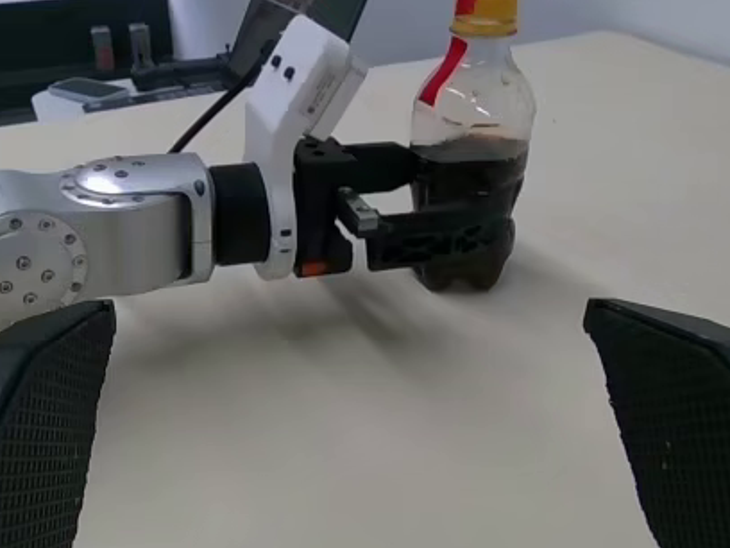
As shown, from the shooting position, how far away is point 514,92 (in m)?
0.35

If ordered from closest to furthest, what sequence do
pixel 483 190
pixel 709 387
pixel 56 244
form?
pixel 709 387 → pixel 56 244 → pixel 483 190

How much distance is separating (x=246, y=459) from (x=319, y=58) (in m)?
0.17

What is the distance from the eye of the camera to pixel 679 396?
86mm

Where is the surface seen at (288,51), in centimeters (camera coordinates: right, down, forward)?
(-3.4, -9.9, 30.8)

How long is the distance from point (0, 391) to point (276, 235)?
0.820ft

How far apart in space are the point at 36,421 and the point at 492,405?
27.8 cm

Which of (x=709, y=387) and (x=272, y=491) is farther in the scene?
(x=272, y=491)

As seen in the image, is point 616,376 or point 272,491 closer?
point 616,376

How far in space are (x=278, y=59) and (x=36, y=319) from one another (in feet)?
0.81

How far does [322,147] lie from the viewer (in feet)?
1.06

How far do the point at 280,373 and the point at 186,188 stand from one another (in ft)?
0.34

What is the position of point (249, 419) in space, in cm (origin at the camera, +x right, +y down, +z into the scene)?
(-5.2, 6.5, 31.3)

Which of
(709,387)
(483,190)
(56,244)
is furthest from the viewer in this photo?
(483,190)

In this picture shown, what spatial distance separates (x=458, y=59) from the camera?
1.141 feet

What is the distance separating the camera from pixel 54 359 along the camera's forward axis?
7.6 cm

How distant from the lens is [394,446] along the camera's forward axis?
1.009 ft

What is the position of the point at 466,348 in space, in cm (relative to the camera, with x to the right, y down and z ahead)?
(4.9, 3.7, 36.3)

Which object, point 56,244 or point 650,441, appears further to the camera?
point 56,244

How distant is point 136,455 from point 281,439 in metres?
0.06

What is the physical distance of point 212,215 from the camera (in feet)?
0.98

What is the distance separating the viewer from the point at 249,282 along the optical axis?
1.324 feet

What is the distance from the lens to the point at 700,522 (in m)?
0.08
